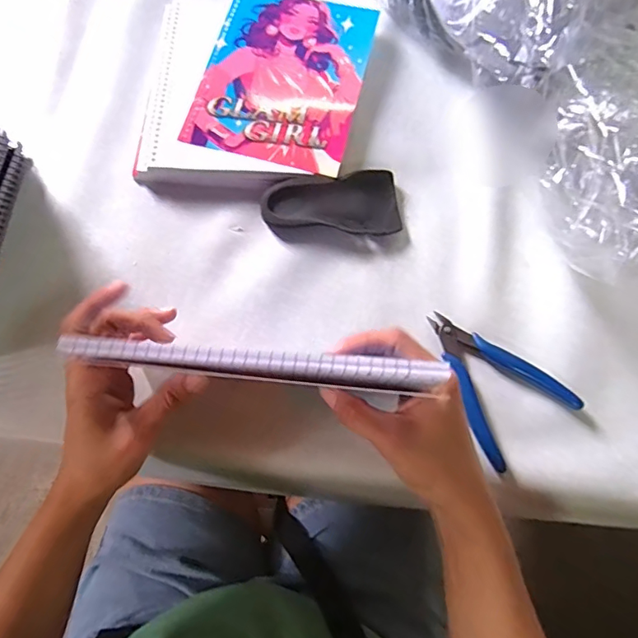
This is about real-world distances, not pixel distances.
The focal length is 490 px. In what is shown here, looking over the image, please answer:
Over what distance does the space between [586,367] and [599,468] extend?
74 mm

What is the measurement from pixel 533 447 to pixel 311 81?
36.3cm

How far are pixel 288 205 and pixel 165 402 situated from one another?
0.204 metres

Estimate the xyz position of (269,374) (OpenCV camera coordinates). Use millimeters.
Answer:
(-26, 28, 249)

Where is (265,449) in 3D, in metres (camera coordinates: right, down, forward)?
(-0.042, 0.098, 0.373)

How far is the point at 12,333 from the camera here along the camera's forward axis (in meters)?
0.376

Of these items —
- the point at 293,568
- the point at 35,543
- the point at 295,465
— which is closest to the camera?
the point at 35,543

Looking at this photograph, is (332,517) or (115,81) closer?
(115,81)

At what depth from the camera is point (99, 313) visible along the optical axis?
11.64 inches

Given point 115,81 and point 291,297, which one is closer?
point 291,297

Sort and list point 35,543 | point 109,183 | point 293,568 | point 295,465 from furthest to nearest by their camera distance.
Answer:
1. point 293,568
2. point 109,183
3. point 295,465
4. point 35,543

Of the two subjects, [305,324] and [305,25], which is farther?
[305,25]

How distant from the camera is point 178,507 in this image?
499mm

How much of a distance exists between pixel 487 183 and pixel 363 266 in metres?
0.144

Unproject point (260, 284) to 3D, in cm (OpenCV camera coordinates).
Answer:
(-5.0, -3.0, 40.9)

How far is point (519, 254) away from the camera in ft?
1.409

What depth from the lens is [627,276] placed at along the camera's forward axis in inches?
17.05

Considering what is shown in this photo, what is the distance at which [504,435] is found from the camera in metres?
0.389

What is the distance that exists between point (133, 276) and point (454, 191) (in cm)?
29.6

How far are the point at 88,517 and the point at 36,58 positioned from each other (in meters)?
0.448

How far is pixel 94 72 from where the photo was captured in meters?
0.448

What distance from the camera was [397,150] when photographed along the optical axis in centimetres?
45.1

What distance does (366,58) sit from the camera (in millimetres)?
454
